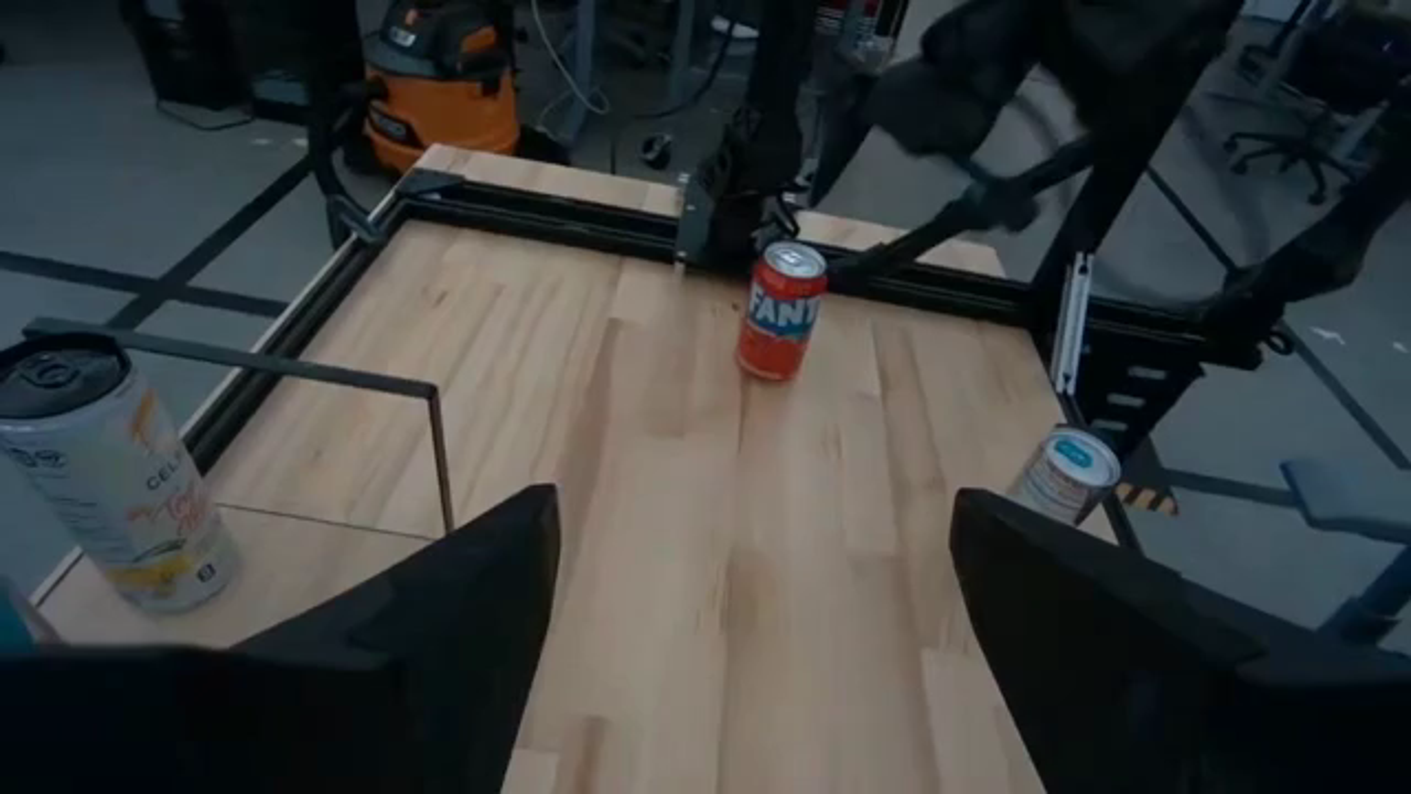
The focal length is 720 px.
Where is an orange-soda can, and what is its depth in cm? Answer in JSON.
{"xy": [783, 314], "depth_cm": 63.0}
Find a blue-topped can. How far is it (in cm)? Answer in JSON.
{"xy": [1070, 473], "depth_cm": 46.5}
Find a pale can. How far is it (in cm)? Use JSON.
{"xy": [111, 497], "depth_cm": 32.3}
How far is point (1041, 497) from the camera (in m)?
0.483
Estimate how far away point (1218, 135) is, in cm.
431.9
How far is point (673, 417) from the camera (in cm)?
63.4
